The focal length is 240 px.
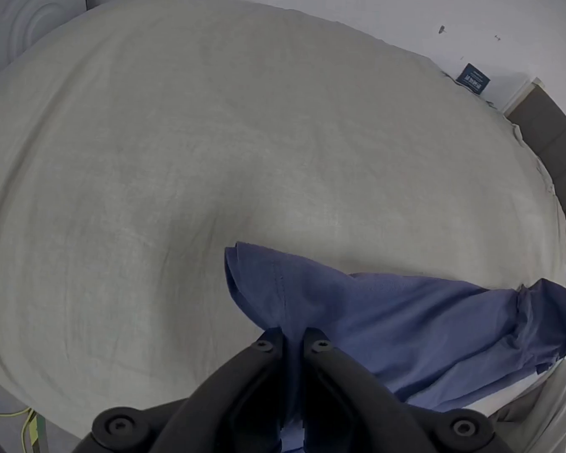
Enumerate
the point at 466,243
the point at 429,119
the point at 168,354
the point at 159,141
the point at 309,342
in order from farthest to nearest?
the point at 429,119 > the point at 466,243 > the point at 159,141 > the point at 168,354 > the point at 309,342

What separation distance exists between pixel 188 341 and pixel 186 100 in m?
0.284

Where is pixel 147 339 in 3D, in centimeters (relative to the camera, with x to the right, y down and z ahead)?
(-11.0, 9.0, 16.0)

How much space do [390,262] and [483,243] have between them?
0.230 meters

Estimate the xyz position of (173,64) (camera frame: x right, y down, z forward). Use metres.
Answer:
(-0.183, -0.266, 0.306)

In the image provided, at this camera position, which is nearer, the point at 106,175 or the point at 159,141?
the point at 106,175

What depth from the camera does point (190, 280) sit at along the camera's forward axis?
18.9 cm

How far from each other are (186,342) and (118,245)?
0.106 m

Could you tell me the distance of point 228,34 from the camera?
394 millimetres

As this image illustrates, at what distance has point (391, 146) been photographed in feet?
1.086

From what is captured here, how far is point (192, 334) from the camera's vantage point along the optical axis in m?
0.171

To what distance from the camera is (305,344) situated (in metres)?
0.091

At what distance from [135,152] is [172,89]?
122 millimetres

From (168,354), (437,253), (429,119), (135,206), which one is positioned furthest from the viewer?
(429,119)

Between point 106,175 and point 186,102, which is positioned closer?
point 106,175

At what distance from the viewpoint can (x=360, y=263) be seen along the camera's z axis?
23.4 cm

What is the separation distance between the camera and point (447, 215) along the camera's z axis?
305 millimetres

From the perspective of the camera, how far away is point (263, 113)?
0.963ft

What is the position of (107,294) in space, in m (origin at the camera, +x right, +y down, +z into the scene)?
(-0.152, 0.058, 0.164)

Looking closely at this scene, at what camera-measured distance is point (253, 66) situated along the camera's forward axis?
34.2cm

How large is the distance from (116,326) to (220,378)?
0.152m

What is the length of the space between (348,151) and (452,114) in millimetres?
458

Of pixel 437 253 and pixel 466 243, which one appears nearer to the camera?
pixel 437 253
